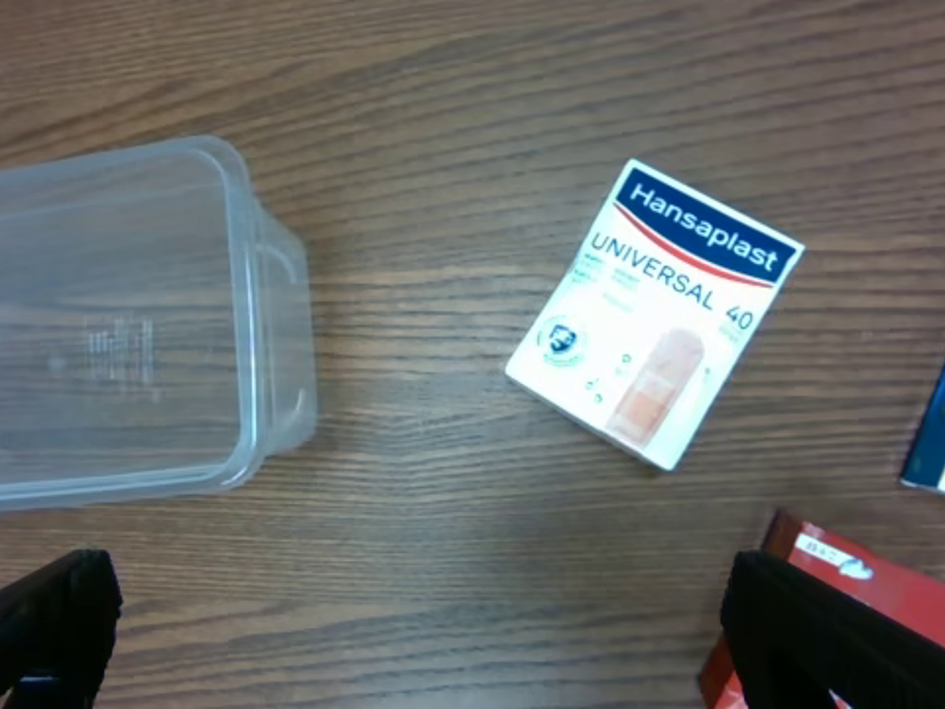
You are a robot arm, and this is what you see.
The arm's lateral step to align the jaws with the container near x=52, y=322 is 20 cm left.
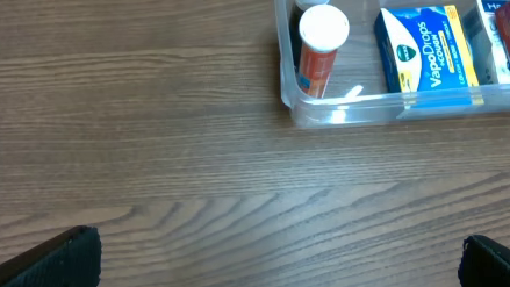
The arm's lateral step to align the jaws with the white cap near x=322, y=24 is 3 cm right.
